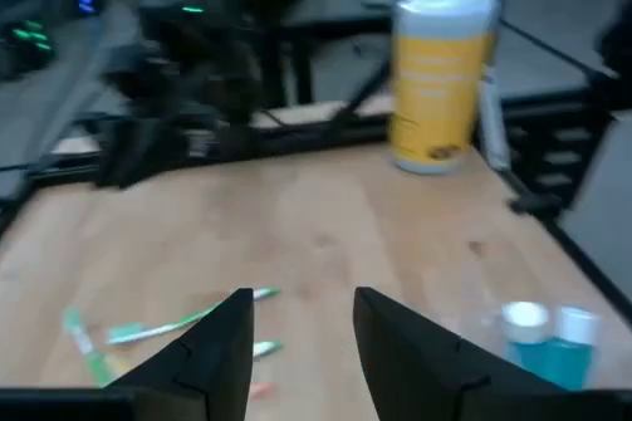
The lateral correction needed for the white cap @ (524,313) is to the right.
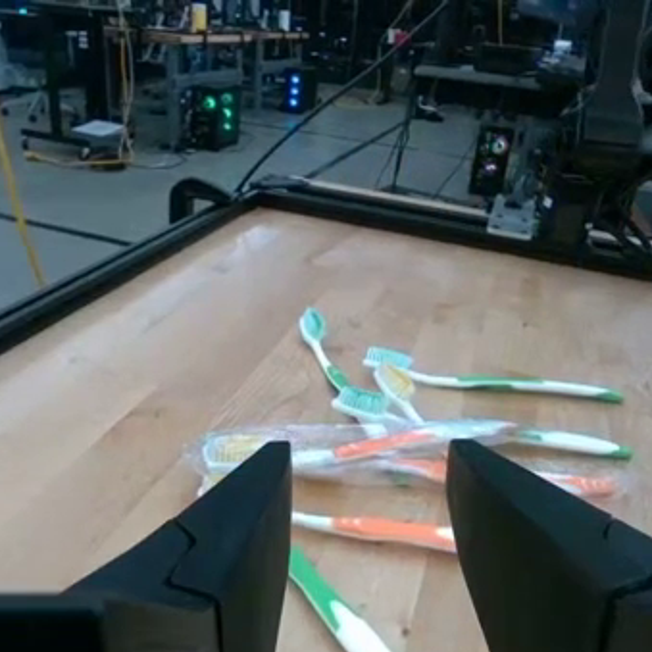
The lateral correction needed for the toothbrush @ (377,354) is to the right.
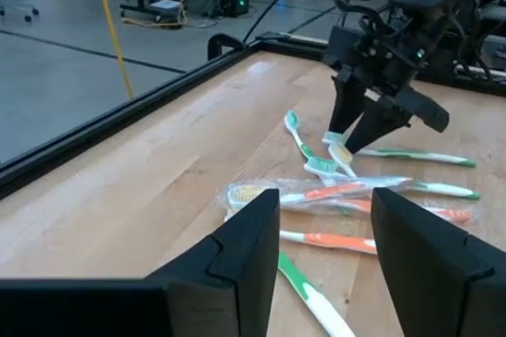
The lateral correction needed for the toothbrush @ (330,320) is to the right.
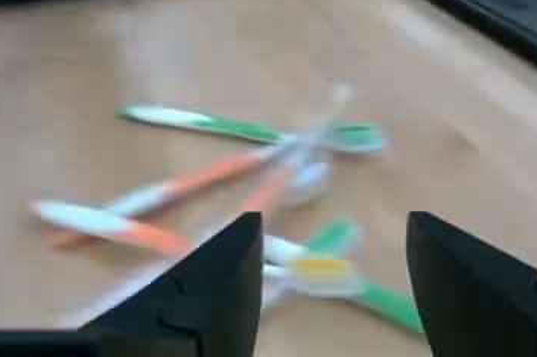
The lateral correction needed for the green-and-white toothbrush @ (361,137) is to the right.
